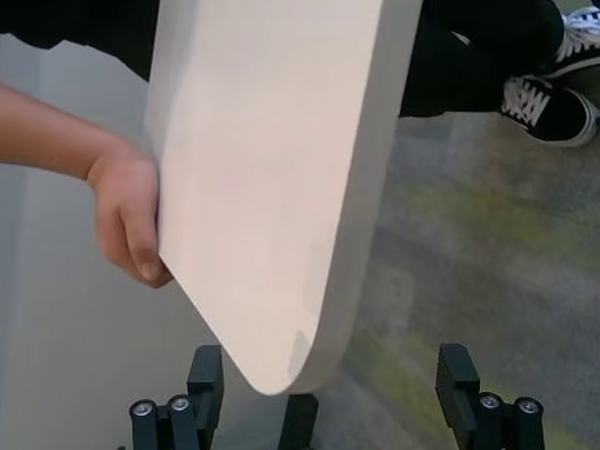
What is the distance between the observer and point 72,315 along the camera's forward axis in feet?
4.562

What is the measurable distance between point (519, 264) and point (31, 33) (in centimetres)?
91.4

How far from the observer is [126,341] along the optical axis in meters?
1.478

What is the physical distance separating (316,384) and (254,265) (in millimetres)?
64

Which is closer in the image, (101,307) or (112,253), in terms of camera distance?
(112,253)

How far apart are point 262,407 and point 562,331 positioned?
105.2 centimetres

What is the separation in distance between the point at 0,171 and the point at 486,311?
1.126m

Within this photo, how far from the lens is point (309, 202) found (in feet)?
0.667

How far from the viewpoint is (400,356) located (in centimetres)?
134.8

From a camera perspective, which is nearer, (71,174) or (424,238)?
(71,174)

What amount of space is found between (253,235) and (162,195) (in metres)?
0.196

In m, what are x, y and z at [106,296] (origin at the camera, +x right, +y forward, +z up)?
(-0.510, 1.421, -0.188)

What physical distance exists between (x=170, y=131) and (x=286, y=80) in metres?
0.210

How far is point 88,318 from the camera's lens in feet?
4.637

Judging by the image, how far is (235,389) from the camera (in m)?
1.680

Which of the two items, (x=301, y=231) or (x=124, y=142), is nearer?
(x=301, y=231)

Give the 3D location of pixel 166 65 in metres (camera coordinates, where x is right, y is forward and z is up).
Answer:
(-0.113, 0.454, 0.134)

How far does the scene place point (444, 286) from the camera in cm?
123.9

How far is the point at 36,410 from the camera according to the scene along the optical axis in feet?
4.608

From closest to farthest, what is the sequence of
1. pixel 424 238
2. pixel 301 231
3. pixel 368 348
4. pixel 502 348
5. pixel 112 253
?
pixel 301 231 → pixel 112 253 → pixel 502 348 → pixel 424 238 → pixel 368 348

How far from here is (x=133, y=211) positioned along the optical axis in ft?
1.360

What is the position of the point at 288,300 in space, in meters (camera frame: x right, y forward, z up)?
(-0.004, 0.212, -0.029)

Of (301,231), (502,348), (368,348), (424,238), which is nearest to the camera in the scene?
(301,231)
